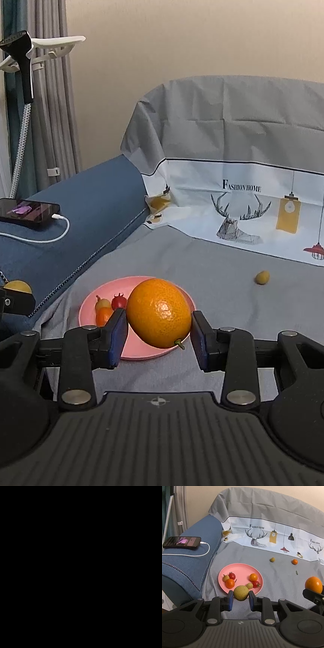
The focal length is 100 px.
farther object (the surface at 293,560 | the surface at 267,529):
the surface at 267,529
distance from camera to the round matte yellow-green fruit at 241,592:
0.135 m
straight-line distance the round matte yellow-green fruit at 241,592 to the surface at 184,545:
0.300 m
